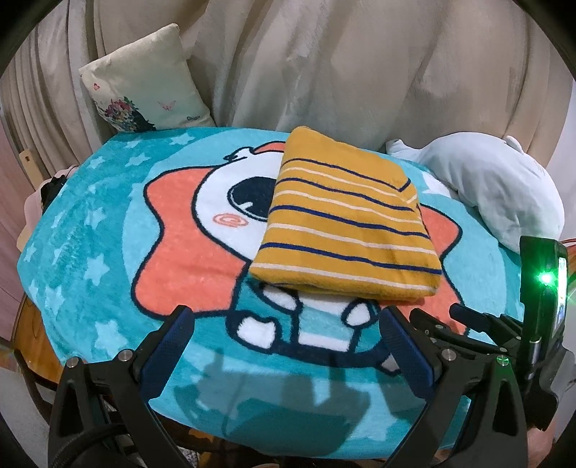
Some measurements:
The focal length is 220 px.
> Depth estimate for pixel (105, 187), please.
The distance from the camera to pixel (105, 187) comes out to 31.4 centimeters.
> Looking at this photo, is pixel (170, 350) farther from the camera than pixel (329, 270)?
no
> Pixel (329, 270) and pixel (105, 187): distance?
In the real scene, pixel (329, 270) and pixel (105, 187) are separated by 43.1 centimeters, point to point.
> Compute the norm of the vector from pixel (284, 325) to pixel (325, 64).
The distance from pixel (284, 325) to pixel (325, 64) is 43.7 centimeters.
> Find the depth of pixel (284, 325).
The range from the camera to pixel (284, 325) is 21.2 centimeters.
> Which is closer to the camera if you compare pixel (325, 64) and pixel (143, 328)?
Of pixel (325, 64) and pixel (143, 328), the one in front from the camera's view is pixel (143, 328).
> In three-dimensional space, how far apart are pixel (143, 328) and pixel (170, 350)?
The distance separating pixel (143, 328) and pixel (170, 350) is roughly 15.8 centimeters.
